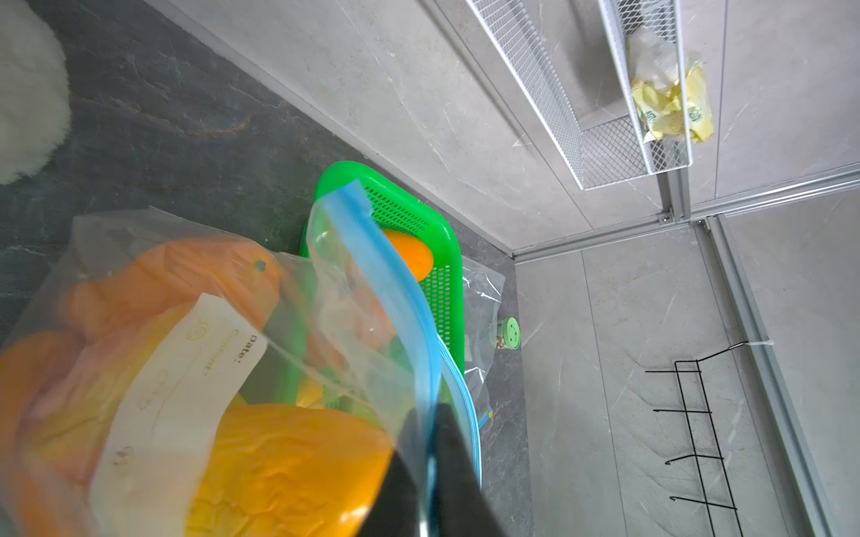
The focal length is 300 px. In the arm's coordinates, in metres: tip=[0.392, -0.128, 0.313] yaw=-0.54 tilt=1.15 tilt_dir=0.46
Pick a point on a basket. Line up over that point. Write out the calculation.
Basket: at (401, 213)
Where the gripper would land: (171, 406)
Error right in the picture ≈ 0.188 m
Error up in the picture ≈ 0.240 m
Picture right, in the arm's axes = (cos(yaw), sin(yaw)) = (cos(-0.54), sin(-0.54)) = (0.858, -0.514)
Picture up, in the arm's axes = (-sin(yaw), cos(yaw)) = (0.514, 0.858)
Move = error right * picture right + error up * picture up = 0.188 * (0.858, -0.514) + 0.240 * (0.514, 0.858) = (0.285, 0.109) m
Goal = tip + move = (0.392, -0.128) + (0.285, 0.109) = (0.677, -0.019) m
Distance to move = sqrt(0.285^2 + 0.109^2) = 0.305 m
Already lined up (within 0.02 m)? 0.305 >= 0.02, so no
